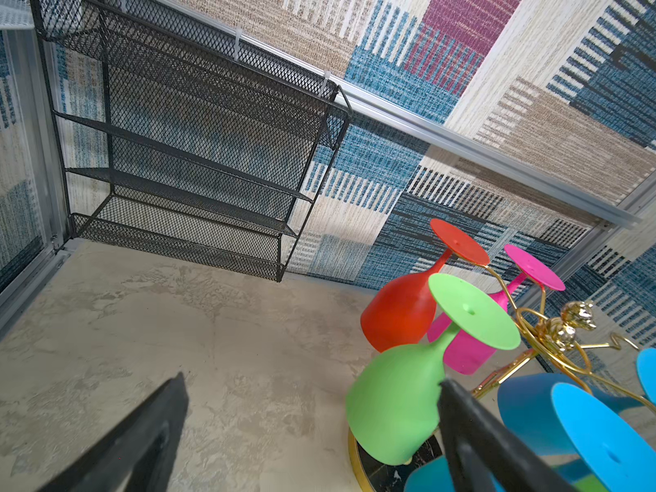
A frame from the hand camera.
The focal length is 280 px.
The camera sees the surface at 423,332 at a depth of 372 mm.
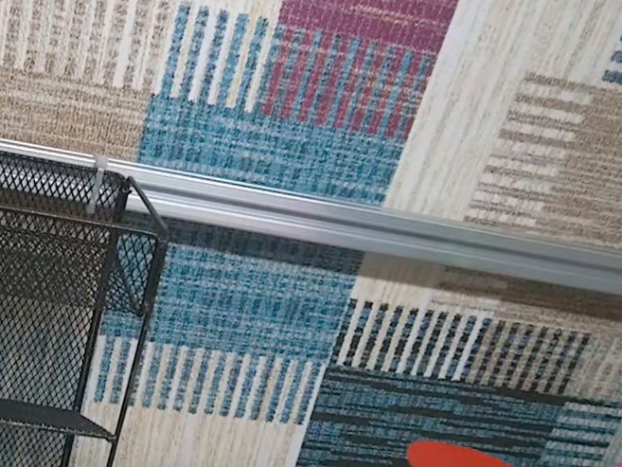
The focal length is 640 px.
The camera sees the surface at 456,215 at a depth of 636 mm.
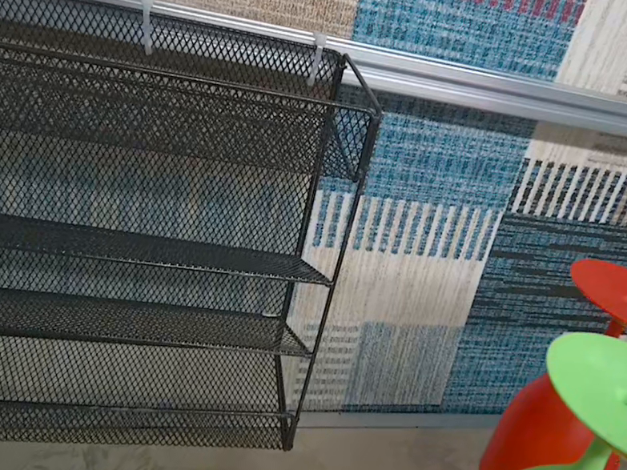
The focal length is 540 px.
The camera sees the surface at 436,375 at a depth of 678 mm.
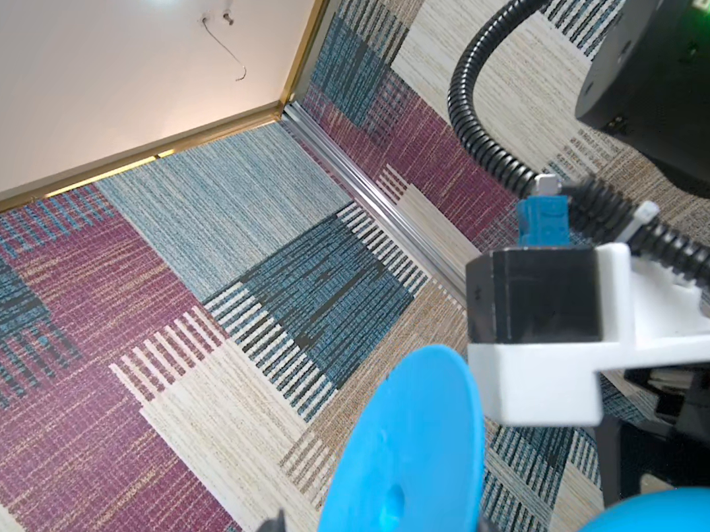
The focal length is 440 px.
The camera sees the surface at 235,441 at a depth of 544 mm.
